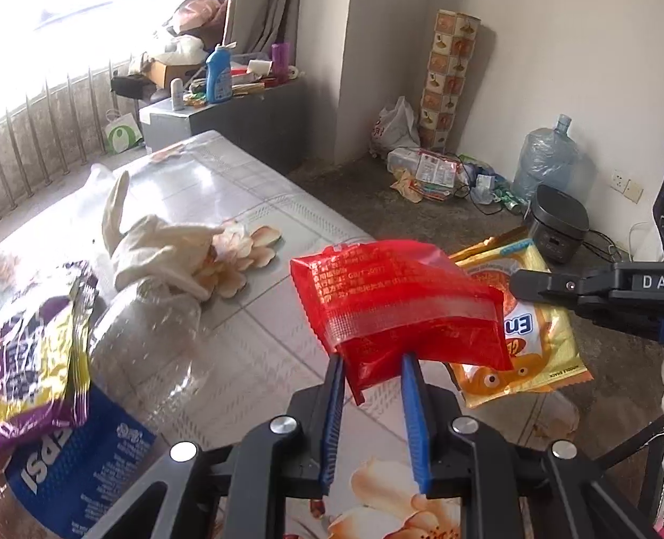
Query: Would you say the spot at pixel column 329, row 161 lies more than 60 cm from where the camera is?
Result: Yes.
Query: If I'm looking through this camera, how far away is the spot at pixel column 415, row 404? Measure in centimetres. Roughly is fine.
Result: 9 cm.
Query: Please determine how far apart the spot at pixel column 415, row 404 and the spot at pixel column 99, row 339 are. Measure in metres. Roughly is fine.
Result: 0.14 m.
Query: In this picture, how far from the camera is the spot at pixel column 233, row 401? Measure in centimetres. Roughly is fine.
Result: 18 cm.
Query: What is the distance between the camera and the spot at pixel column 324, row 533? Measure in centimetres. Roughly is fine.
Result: 12 cm.
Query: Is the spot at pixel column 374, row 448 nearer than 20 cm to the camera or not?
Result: Yes.
